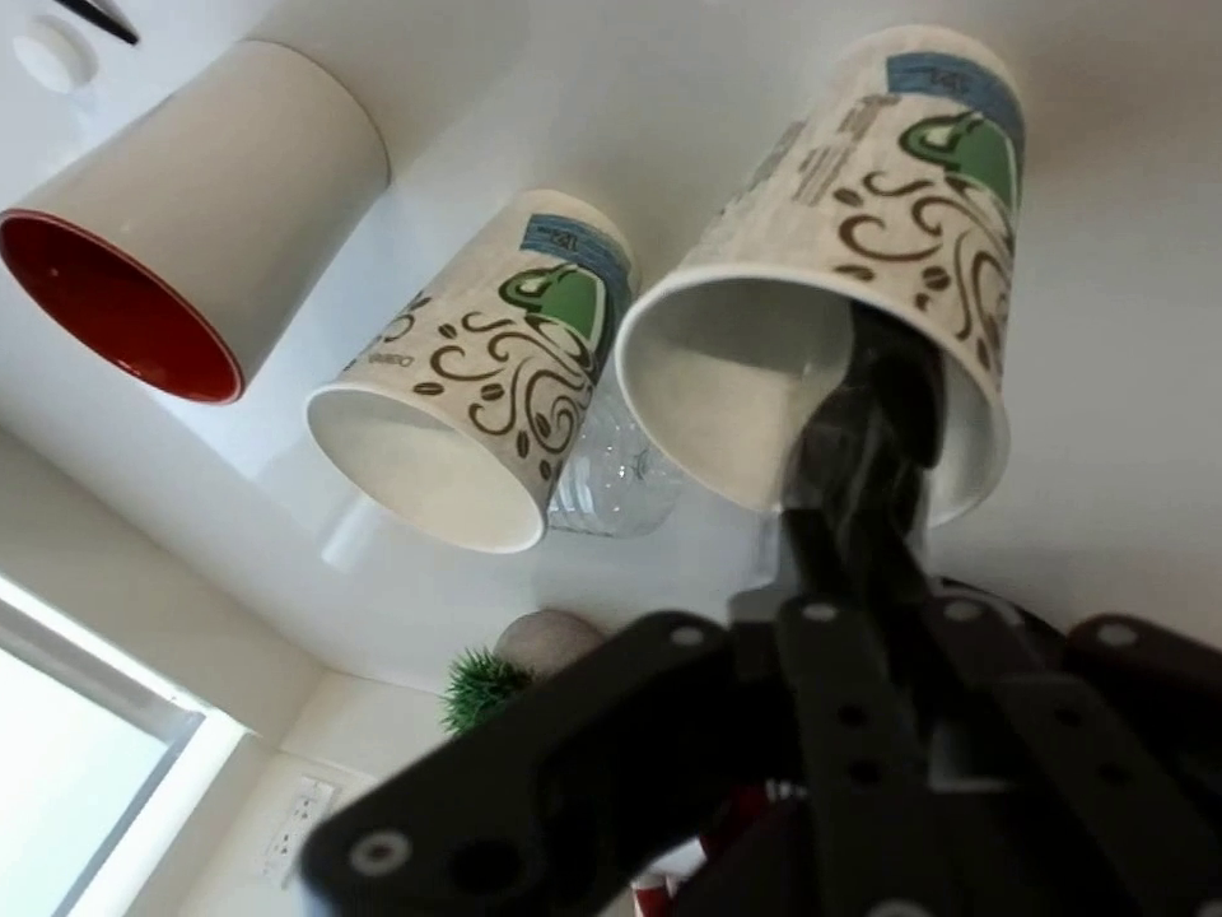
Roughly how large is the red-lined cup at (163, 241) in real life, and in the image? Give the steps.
Physical span ≈ 12.9 cm
Edge pixels: (90, 347), (295, 52)
Span in pixels = √((295 − 90)² + (347 − 52)²) = 359 px
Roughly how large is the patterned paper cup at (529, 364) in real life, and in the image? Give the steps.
Physical span ≈ 12.6 cm
Edge pixels: (385, 506), (632, 265)
Span in pixels = √((632 − 385)² + (506 − 265)²) = 345 px
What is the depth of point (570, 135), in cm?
31.7
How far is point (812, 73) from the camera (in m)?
0.27
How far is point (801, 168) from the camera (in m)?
0.21
